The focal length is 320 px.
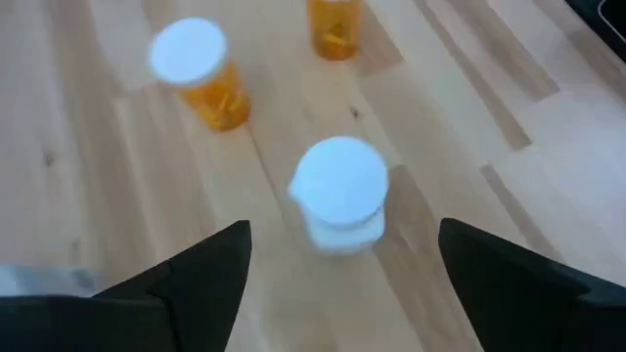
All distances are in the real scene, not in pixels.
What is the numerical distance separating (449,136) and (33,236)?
302 millimetres

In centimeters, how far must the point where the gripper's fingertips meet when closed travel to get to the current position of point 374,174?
3.4

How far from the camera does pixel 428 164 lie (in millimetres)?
219

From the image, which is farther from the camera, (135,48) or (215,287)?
(135,48)

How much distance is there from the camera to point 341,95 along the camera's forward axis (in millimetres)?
241

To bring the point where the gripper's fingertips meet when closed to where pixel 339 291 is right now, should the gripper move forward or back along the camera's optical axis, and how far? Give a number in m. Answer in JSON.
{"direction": "forward", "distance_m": 0.087}

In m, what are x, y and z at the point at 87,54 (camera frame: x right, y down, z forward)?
(-0.198, -0.108, 0.271)

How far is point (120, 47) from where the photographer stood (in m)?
0.271

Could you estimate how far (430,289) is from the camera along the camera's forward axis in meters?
0.193

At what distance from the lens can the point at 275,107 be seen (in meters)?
0.242

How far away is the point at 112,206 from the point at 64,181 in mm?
47

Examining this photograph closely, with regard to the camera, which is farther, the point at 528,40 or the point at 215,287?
the point at 528,40

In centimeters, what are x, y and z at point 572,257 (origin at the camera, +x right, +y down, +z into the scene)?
(15.9, 4.8, 19.4)

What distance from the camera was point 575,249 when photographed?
19.5 cm

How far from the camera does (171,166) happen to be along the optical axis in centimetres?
23.1

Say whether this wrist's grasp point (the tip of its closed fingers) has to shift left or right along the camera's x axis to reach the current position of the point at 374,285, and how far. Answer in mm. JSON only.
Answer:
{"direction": "right", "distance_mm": 26}

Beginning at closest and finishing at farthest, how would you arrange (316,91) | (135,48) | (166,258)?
(166,258) < (316,91) < (135,48)

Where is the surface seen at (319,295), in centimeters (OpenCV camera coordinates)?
(0.2, 7.2, 19.6)

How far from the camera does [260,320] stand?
0.637ft

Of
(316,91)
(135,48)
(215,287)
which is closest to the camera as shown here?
(215,287)

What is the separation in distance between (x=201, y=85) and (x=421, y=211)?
0.514 feet

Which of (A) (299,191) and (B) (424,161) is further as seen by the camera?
(B) (424,161)

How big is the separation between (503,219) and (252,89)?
20.1cm

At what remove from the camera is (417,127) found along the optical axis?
0.749 ft

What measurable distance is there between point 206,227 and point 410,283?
138mm

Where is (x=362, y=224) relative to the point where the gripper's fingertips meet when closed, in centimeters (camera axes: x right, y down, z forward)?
(0.9, 0.0, 2.4)

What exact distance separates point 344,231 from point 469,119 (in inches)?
5.86
